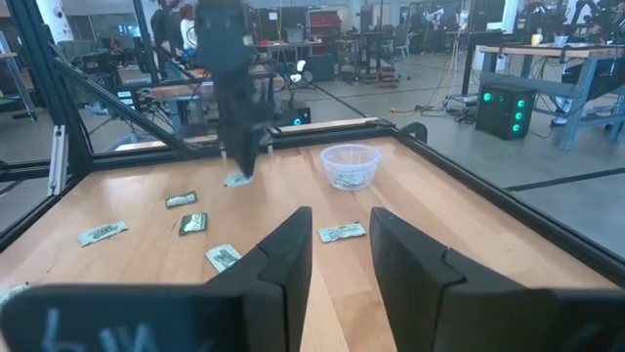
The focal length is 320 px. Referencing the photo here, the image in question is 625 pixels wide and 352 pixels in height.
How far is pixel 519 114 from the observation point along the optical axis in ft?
11.132

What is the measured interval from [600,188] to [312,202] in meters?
2.869

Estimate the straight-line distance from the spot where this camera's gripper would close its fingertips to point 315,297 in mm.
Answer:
250

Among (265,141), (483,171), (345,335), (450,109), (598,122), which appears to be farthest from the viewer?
(450,109)

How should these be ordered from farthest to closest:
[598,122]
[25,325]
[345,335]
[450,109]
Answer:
[450,109] > [598,122] > [345,335] > [25,325]

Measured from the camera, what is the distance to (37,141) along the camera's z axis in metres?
3.619

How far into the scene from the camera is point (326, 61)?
15.637ft

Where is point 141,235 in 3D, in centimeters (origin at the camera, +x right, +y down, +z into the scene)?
(-24.9, 8.8, 46.0)

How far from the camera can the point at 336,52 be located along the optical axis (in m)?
4.770

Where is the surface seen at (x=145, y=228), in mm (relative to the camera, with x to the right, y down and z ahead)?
(-252, 80, 476)

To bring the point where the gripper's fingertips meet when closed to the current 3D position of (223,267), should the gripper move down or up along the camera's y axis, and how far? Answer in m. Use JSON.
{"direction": "down", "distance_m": 0.094}

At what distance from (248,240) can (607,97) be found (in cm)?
459.5

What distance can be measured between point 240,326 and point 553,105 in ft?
15.300

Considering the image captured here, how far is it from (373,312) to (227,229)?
0.244 meters

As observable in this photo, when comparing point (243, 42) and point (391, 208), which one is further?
point (391, 208)

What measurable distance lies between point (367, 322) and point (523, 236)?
0.254 metres

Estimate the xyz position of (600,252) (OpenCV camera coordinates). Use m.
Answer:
(0.323, 0.087, 0.353)

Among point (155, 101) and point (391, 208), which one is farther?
point (155, 101)

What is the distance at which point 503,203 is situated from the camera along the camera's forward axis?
1.550 feet

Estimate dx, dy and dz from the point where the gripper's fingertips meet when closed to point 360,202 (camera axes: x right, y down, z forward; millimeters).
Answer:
(68, 26, 402)

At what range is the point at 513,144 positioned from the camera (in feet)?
10.909

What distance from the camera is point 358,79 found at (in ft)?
16.486

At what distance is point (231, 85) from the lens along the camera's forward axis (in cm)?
44.5

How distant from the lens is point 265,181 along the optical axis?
0.608m

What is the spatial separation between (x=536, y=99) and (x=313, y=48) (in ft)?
9.523

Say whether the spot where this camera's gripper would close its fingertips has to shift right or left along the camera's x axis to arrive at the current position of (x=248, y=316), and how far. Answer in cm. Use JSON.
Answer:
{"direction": "left", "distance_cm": 1.8}

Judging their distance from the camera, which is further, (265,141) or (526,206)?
(265,141)
